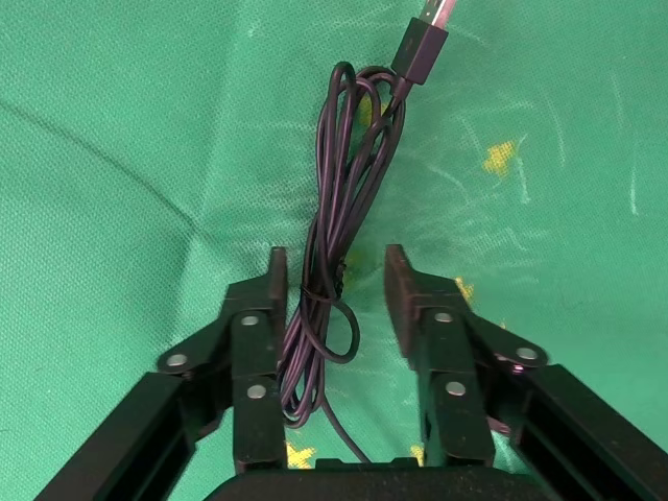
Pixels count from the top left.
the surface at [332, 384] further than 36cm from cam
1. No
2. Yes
1.
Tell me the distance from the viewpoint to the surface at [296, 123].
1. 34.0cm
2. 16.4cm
2.
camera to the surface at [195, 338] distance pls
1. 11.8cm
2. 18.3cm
1.
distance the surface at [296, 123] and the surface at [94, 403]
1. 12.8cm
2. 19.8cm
1.
